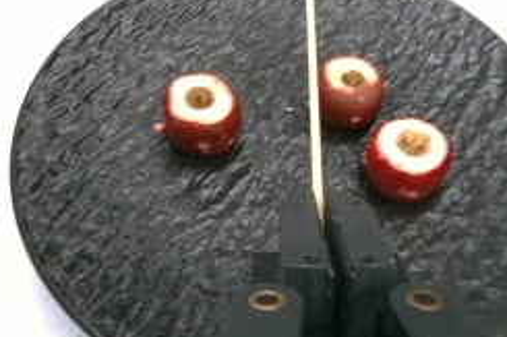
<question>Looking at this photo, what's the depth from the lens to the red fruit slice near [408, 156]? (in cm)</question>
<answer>I'd estimate 15.7 centimeters.</answer>
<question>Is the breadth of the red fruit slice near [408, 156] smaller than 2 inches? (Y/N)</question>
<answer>Y</answer>
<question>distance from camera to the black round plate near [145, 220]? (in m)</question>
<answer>Its depth is about 0.155 meters.</answer>
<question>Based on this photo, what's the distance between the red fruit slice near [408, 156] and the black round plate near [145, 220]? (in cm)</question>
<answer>Just about 9.4 centimeters.</answer>
